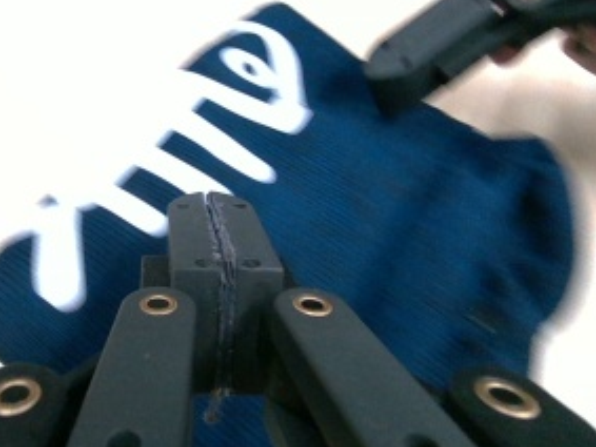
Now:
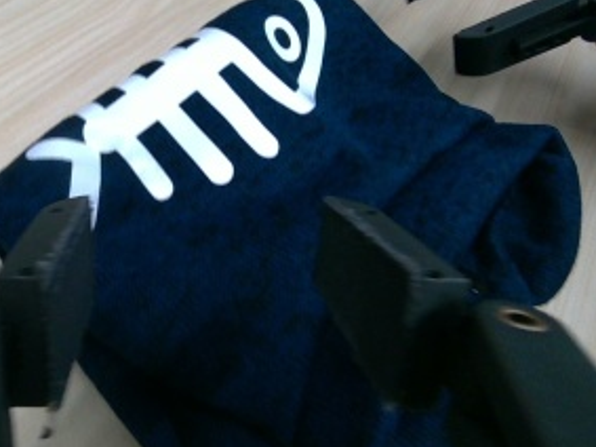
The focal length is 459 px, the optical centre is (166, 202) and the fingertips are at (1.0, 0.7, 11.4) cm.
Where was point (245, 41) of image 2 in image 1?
[216, 77]
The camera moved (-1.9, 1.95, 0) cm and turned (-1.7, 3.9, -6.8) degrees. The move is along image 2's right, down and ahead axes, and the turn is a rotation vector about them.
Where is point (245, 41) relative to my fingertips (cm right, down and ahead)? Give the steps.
Same point in image 1: (216, 77)
Lens distortion: small
Without the rotation = (216, 77) rotated by (1.7, -3.9, 6.8) degrees = (200, 68)
Disparity in x = 200 − 245 = -45 px
Pixels from centre = 200 − 166 = 34 px
Depth = (focal length × move right − pixels from centre × move ahead) ÷ disparity = (459 × (-1.9) − 34 × 0) ÷ (-45) = (-872.1 − 0) ÷ (-45) = -872.1 ÷ (-45) = 19.4 cm
Right of the camera = (x − centre x) × depth ÷ focal length = (245 − 166) × 19.4 ÷ 459 = 3.3 cm
Down from the camera = (y − centre y) × depth ÷ focal length = (41 − 202) × 19.4 ÷ 459 = -6.8 cm
Offset = (right, down, depth) − fingertips = (3.3, -6.8, 19.4) − (1.0, 0.7, 11.4) = (2.3, -7.5, 8.0) cm
Between the fingers? no
